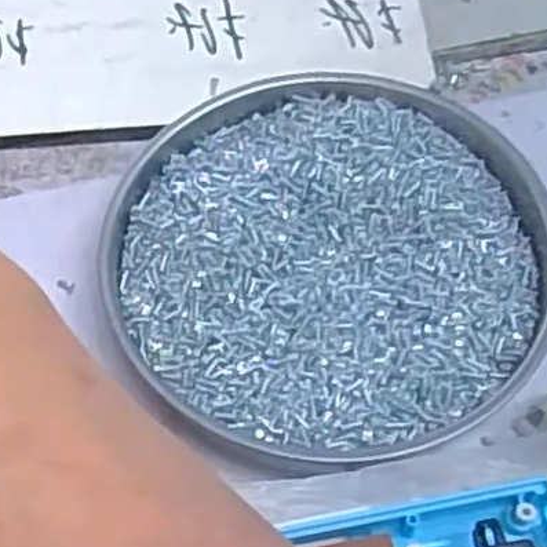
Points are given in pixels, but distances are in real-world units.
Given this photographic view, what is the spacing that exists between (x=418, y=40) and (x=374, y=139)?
0.206 ft

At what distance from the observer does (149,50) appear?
1.147 ft

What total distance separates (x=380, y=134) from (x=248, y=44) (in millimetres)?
73

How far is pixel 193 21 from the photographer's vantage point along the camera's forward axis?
0.358 metres

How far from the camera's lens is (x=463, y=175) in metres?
0.299

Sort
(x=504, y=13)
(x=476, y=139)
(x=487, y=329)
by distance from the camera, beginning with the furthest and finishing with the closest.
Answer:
(x=504, y=13) > (x=476, y=139) > (x=487, y=329)

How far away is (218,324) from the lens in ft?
0.900

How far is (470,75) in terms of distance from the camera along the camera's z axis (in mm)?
350

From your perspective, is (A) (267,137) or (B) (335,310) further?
(A) (267,137)

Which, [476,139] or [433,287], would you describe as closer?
[433,287]

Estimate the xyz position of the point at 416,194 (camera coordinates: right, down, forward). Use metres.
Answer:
(0.045, -0.025, 0.296)

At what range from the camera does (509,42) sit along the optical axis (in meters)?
0.353

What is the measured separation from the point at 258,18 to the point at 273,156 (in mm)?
79

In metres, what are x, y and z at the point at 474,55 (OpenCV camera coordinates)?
(0.074, -0.080, 0.351)

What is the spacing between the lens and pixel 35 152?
33.2 cm

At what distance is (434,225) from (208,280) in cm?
7.3

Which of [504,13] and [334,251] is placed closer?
[334,251]

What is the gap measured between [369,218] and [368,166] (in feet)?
0.064

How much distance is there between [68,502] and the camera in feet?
0.490

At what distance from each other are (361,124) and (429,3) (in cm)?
7.8

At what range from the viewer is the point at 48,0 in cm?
36.3

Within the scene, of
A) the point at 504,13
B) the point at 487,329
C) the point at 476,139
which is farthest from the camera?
the point at 504,13

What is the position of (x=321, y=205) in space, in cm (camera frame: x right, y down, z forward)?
(1.5, -2.1, 29.6)
